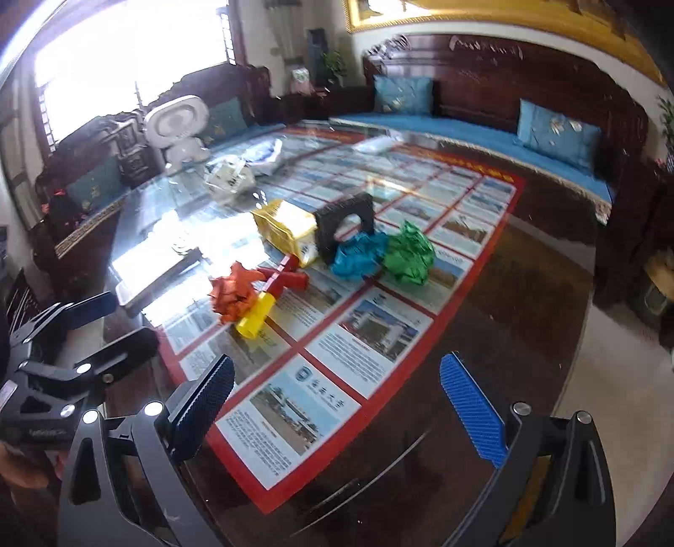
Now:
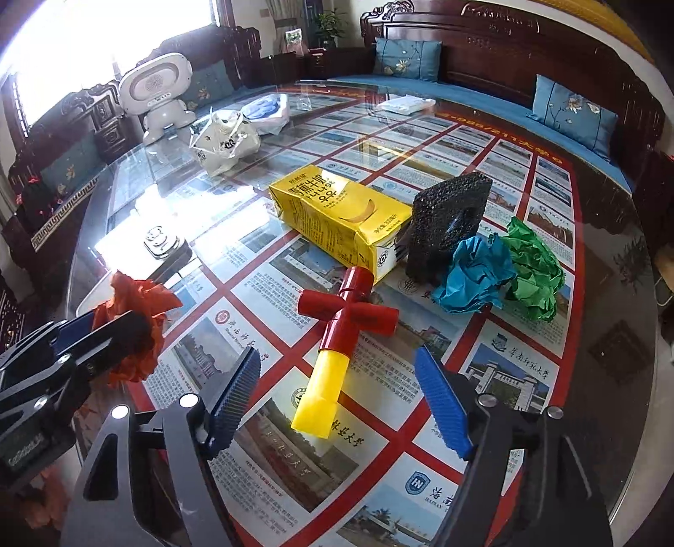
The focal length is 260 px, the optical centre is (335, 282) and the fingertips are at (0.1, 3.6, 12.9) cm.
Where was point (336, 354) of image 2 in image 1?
[267, 294]
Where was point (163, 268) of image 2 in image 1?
[183, 261]
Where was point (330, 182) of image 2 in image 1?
[286, 209]
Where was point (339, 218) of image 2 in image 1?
[282, 227]
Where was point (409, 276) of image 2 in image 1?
[324, 262]
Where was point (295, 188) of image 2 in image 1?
[265, 212]
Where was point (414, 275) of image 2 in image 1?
[326, 260]
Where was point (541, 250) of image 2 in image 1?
[420, 240]
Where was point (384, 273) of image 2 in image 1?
[309, 260]
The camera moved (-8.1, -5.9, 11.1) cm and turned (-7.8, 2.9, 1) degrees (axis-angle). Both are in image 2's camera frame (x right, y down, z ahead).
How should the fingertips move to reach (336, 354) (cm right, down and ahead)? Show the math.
Same point in image 1: (267, 294)
Lens distortion: small
With the camera's turn undone = (267, 294) rotated by (7.8, -2.9, -1) degrees = (252, 260)
Shift in y = 260 - 354 = -94 px
Pixels from centre = 260 - 282 = -22 px
Depth = (focal length * move down - pixels from centre * move ahead) / shift = (260 * (-5.9) - (-22) * 11.1) / (-94) = (-1534 - (-244.2)) / (-94) = -1289.8 / (-94) = 13.7 cm
Right of the camera = (x - centre x) * depth / focal length = (336 - 335) * 13.7 / 260 = 0.1 cm
Down from the camera = (y - centre y) * depth / focal length = (354 - 282) * 13.7 / 260 = 3.8 cm
From the fingertips = (right, down, depth) - fingertips = (0.1, 3.8, 13.7) - (0.1, 3.6, 12.9) = (0.0, 0.2, 0.8) cm
Between the fingers? maybe
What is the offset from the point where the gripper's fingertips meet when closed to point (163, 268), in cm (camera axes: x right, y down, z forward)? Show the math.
Same point in image 1: (183, 261)
Lens distortion: noticeable, but triangulation still works here
With the camera's turn undone = (183, 261) rotated by (7.8, -2.9, -1) degrees = (161, 226)
Shift in y = 226 - 268 = -42 px
Pixels from centre = 226 - 282 = -56 px
Depth = (focal length * move down - pixels from centre * move ahead) / shift = (260 * (-5.9) - (-56) * 11.1) / (-42) = (-1534 - (-621.6)) / (-42) = -912.4 / (-42) = 21.7 cm
Right of the camera ~ -17.1 cm
Down from the camera ~ -1.4 cm
From the fingertips = (right, down, depth) - fingertips = (-17.1, -1.4, 21.7) - (0.1, 3.6, 12.9) = (-17.2, -5.0, 8.8) cm
Between the fingers? no
